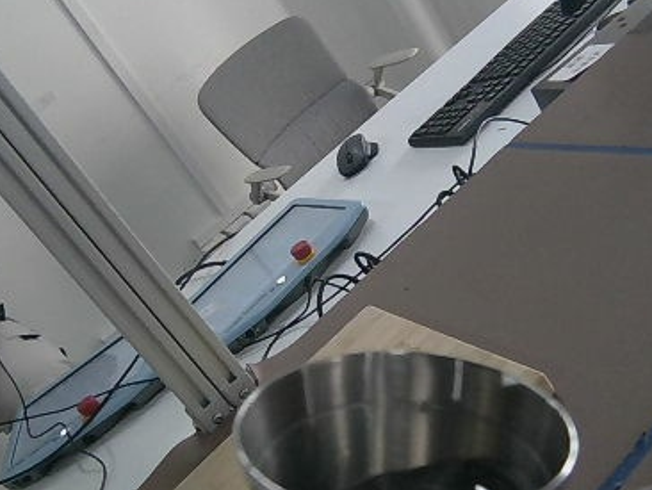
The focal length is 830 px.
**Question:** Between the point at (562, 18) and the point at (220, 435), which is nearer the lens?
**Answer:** That would be the point at (220, 435).

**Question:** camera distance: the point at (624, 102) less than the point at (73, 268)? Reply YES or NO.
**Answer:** NO

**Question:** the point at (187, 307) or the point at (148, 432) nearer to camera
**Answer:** The point at (187, 307) is nearer the lens.

